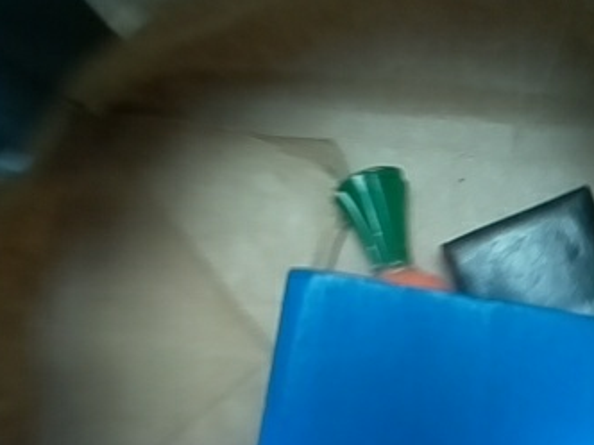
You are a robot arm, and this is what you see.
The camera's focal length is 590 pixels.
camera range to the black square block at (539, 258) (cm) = 17.4
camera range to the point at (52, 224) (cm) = 21.4
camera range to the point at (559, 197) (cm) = 18.2
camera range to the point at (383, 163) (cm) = 19.8
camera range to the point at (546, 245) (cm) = 17.5
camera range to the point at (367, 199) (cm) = 19.4
